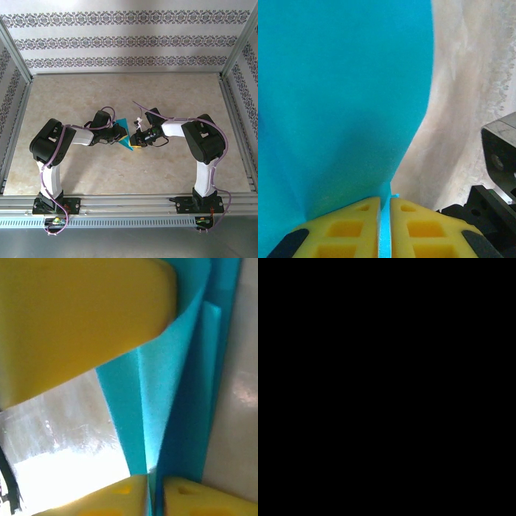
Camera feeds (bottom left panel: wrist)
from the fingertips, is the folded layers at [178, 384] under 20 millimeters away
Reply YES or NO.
NO
